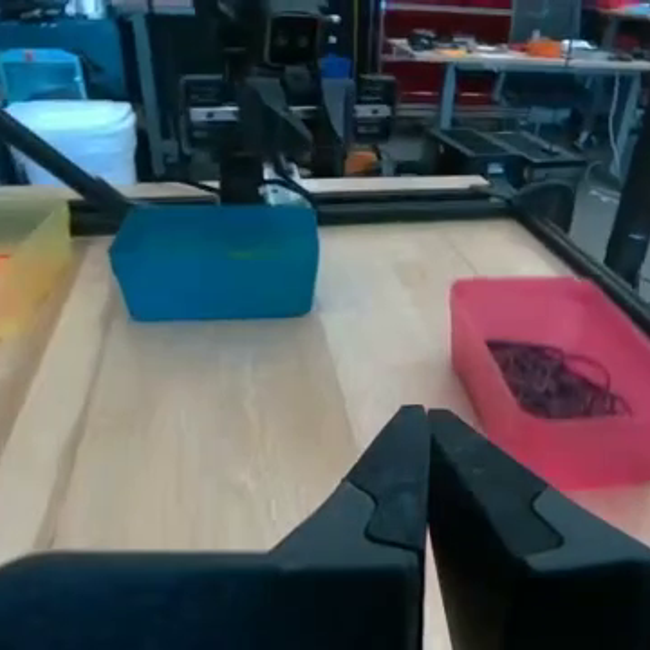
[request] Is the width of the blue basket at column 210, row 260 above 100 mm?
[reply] Yes.
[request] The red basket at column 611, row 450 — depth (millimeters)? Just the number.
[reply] 368
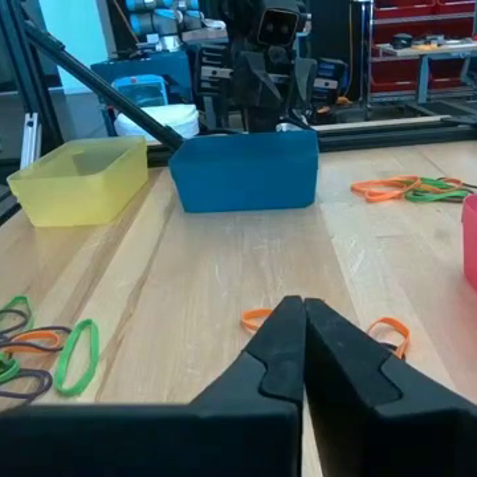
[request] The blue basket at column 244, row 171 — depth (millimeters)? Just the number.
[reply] 510
